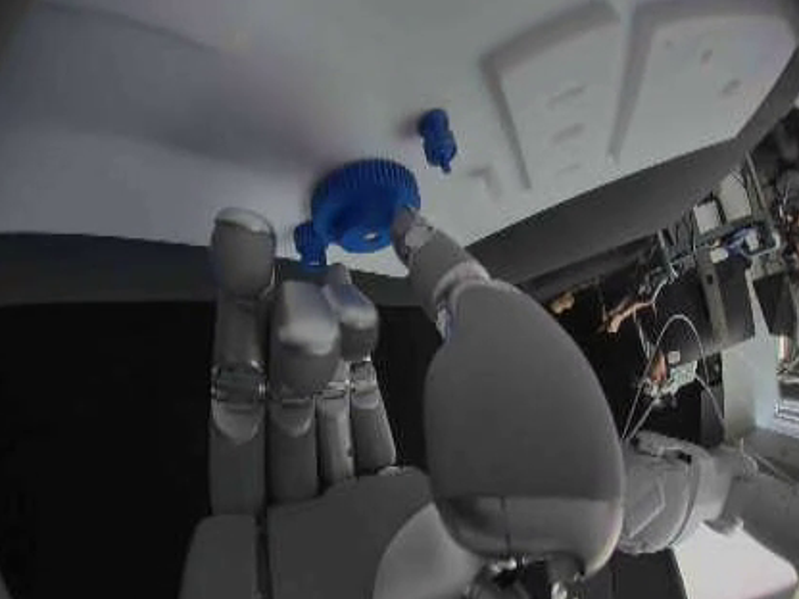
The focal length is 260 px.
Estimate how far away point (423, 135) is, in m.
0.095
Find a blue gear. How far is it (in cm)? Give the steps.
Position in the image: (356, 208)
Edge pixels: (365, 160), (365, 252)
Size in pixels = 252 − 160 = 92 px
Physical size ≈ 4.4 cm
Depth = focal length × physical size ÷ size in pixels = 260 × 4.4 ÷ 92 = 12.4 cm
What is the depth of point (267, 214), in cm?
12.3
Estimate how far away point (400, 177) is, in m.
0.115
